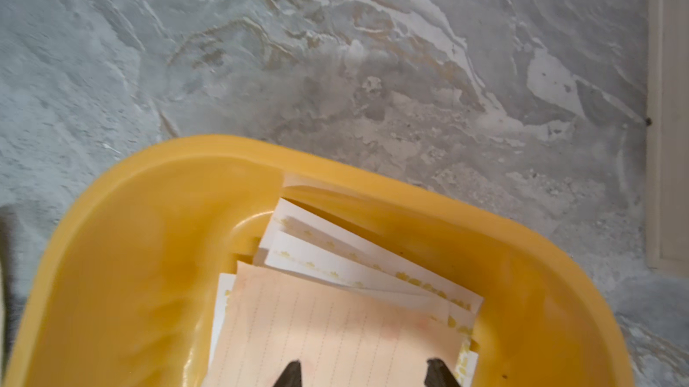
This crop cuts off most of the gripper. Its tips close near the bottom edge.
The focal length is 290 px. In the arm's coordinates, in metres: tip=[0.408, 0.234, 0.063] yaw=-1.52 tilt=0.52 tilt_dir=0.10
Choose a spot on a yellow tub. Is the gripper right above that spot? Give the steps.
Yellow tub: pixel (108, 365)
Spot straight below the gripper: (372, 341)
Gap right in the image ≈ -0.092 m
Gap up in the image ≈ 0.001 m
Image right, in the arm's axes = (cos(yaw), sin(yaw)) = (cos(-1.52), sin(-1.52)) = (0.051, -0.999)
Image up, in the arm's axes = (-sin(yaw), cos(yaw)) = (0.999, 0.051)
Move = gap right * image right + gap up * image up = -0.092 * (0.051, -0.999) + 0.001 * (0.999, 0.051) = (-0.004, 0.092) m
New position = tip + move = (0.408, 0.234) + (-0.004, 0.092) = (0.404, 0.326) m
Distance to move = sqrt((-0.004)^2 + 0.092^2) = 0.092 m
Lined up (within 0.02 m)? 0.092 >= 0.02, so no
